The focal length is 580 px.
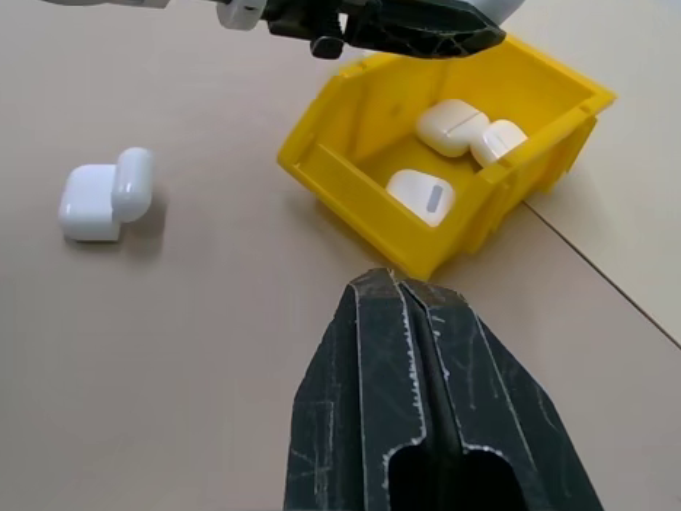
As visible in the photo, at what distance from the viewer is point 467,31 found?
0.237m

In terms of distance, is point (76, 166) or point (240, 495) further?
point (76, 166)

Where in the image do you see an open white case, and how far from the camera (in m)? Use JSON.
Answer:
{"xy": [106, 194], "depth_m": 0.311}

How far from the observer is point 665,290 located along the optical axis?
35.0 centimetres

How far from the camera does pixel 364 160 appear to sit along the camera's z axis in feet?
1.228

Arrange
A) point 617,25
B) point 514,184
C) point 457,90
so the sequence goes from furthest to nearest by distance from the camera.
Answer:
point 617,25 > point 457,90 > point 514,184

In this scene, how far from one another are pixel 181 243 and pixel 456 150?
0.188 m

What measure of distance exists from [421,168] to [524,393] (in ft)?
1.075

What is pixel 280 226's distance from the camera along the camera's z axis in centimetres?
33.5

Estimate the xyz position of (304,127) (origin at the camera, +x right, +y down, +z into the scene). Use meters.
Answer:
(-0.020, -0.071, 0.318)

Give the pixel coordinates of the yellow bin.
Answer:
[348,165]

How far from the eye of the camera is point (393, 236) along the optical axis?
307mm

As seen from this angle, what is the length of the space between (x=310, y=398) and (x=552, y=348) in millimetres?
271

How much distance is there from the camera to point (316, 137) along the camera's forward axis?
0.325 metres

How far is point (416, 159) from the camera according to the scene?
1.267 feet

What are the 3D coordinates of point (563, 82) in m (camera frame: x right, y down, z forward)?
(0.141, -0.110, 0.358)

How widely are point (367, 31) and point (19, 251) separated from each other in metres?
0.211

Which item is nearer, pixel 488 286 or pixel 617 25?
pixel 488 286

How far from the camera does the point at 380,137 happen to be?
37.4 centimetres
